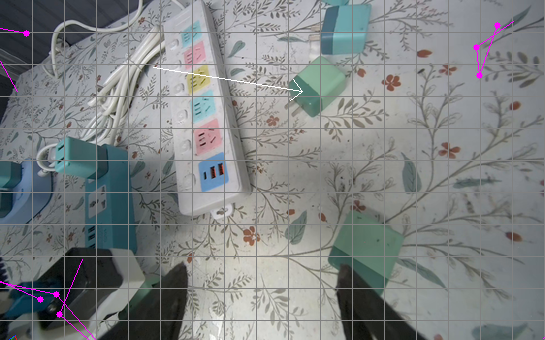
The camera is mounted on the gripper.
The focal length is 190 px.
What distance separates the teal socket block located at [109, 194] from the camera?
25.5 cm
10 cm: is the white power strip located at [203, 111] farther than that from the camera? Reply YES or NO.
YES
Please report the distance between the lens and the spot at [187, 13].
29.9 cm
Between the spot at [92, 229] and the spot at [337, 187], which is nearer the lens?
the spot at [337, 187]
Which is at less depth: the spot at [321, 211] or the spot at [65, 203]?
the spot at [321, 211]
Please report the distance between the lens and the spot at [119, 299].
13.0 cm
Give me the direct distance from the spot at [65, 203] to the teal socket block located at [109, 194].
16.0 cm
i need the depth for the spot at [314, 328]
16.5 cm
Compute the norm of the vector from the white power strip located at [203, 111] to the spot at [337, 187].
17.3 cm
